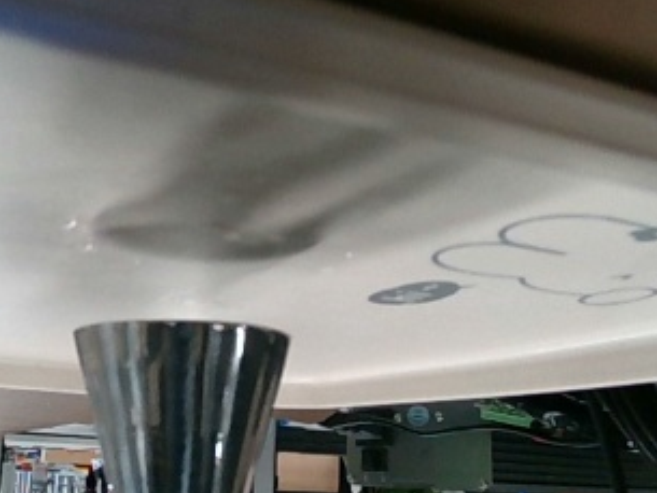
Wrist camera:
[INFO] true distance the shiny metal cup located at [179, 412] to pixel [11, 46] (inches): 2.9
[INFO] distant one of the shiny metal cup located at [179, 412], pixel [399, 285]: pixel [399, 285]
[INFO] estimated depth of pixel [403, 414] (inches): 20.4
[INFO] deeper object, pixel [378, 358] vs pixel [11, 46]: pixel [378, 358]
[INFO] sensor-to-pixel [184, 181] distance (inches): 5.0
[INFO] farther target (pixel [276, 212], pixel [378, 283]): pixel [378, 283]
